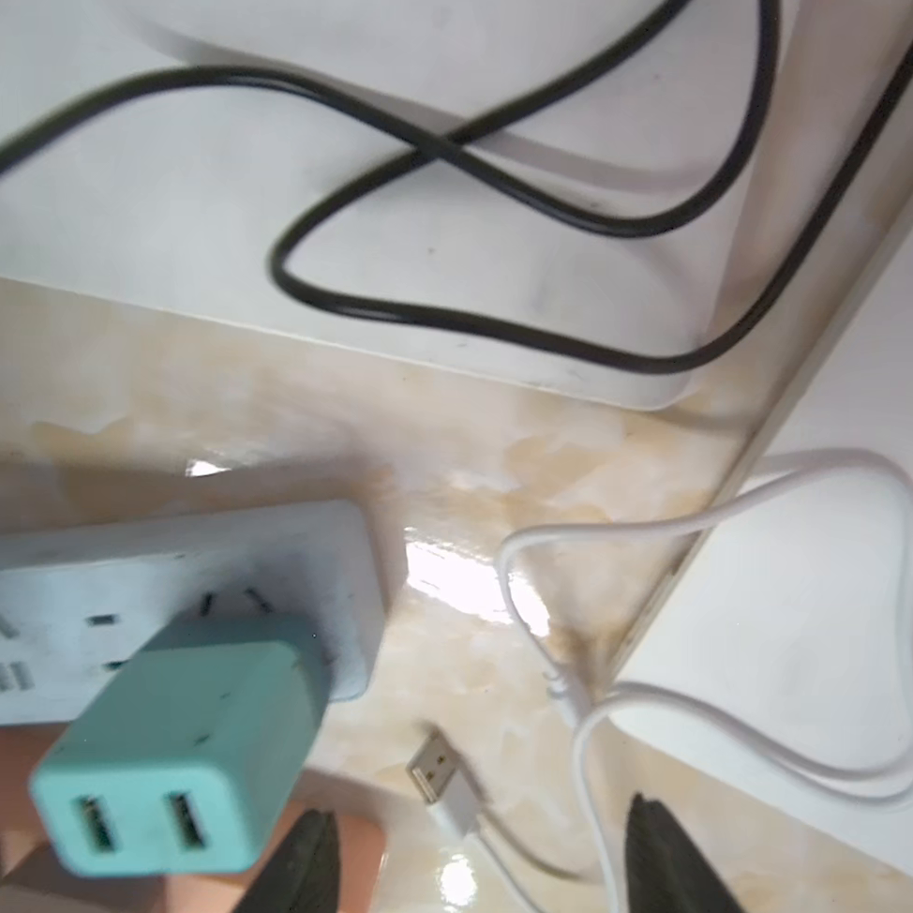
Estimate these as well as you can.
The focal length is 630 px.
Is the teal charger less than 0.02m from the gripper's fingertips? Write 1 for yes and 0 for no.

0

